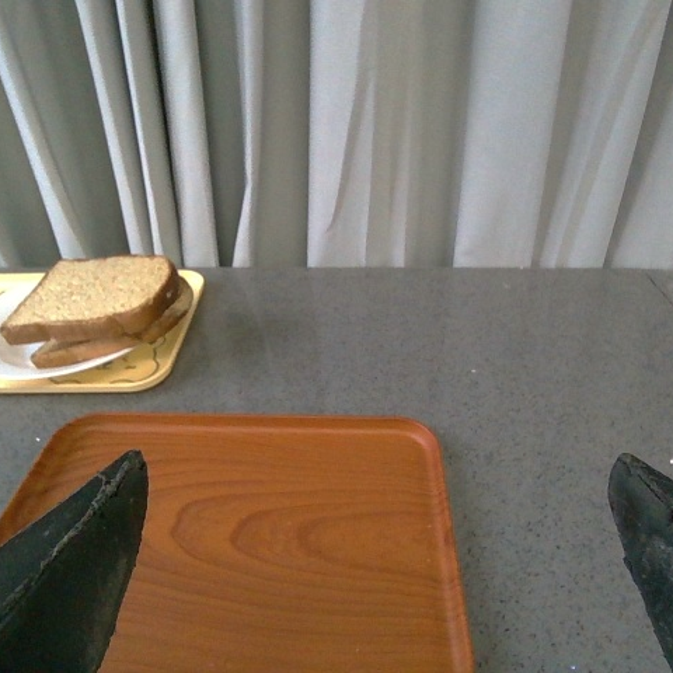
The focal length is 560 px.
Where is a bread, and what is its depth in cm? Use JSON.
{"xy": [87, 300], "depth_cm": 49.8}
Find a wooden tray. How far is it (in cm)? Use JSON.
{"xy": [296, 553], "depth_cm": 36.2}
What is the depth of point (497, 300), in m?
0.636
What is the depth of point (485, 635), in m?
0.318
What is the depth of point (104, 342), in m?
0.487
